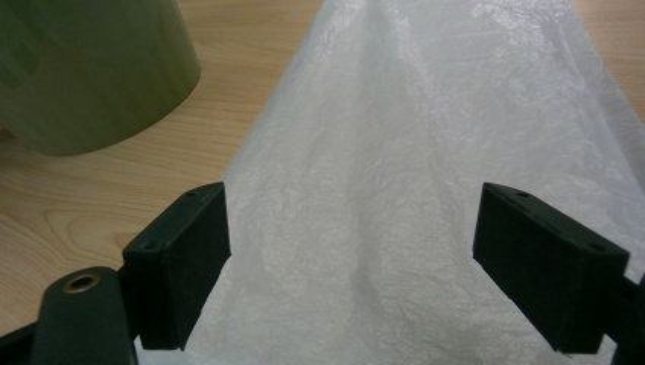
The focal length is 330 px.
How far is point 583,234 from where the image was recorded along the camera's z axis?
0.069m

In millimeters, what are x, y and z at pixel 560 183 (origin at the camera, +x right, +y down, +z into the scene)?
(113, 1, 156)

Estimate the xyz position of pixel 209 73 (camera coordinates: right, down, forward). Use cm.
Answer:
(-10.5, -10.1, 30.8)

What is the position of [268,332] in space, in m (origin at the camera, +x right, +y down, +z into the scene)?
(-0.022, 0.062, 0.136)

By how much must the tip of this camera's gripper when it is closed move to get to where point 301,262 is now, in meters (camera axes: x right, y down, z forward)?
(-0.018, 0.031, 0.043)

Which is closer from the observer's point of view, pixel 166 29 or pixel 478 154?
pixel 478 154

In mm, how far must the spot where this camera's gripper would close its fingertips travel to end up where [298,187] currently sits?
78

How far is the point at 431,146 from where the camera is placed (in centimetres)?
18.9

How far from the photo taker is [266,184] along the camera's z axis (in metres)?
0.194

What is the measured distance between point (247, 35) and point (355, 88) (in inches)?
6.85

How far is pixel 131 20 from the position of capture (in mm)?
227

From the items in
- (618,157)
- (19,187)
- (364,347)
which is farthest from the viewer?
(19,187)

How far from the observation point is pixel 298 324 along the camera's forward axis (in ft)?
0.446

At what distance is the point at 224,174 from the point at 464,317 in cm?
15.3

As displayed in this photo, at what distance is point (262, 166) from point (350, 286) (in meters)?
0.097

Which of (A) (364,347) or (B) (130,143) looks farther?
(B) (130,143)

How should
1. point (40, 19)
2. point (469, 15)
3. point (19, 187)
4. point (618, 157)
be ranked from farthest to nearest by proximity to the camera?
point (469, 15), point (19, 187), point (40, 19), point (618, 157)

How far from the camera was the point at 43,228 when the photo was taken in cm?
20.6

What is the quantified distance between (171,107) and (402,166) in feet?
0.653

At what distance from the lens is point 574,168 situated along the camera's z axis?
16.0 centimetres

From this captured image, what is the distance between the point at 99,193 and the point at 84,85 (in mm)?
75

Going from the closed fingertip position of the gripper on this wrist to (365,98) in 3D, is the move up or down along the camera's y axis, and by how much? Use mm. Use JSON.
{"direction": "up", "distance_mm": 66}

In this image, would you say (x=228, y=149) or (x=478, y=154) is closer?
(x=478, y=154)

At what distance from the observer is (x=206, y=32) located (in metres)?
0.383

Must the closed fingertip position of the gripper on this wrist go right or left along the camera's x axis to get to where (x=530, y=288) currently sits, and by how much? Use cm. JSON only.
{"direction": "right", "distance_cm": 4.0}

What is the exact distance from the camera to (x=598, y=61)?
211 mm

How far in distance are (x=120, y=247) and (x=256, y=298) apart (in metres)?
0.092
